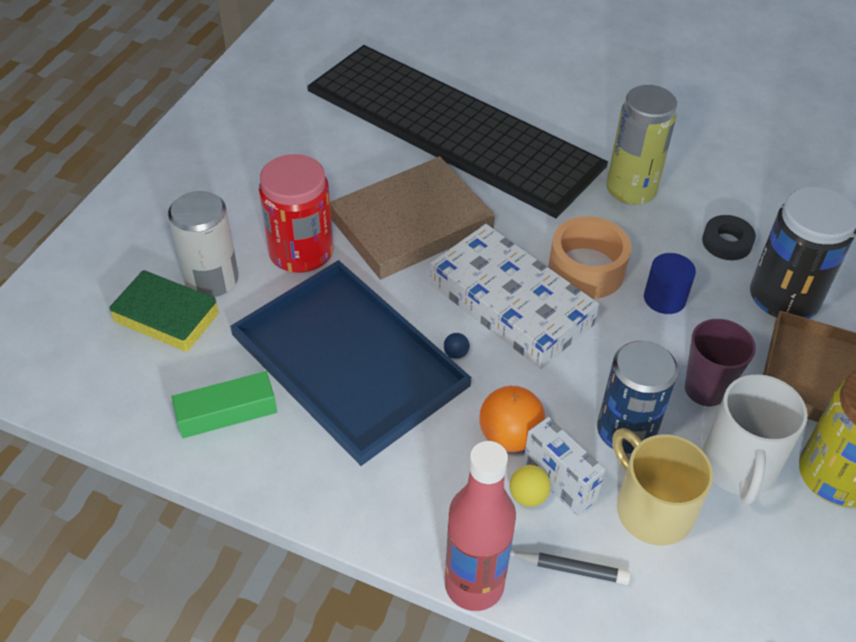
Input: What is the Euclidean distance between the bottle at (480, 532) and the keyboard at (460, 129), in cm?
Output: 71 cm.
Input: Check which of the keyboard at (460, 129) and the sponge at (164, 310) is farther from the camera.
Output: The keyboard.
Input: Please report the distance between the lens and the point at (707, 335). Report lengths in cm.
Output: 113 cm.
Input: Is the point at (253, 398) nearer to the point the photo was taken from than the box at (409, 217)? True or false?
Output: True.
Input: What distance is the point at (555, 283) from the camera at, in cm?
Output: 121 cm.
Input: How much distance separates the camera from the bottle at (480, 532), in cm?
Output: 87 cm.
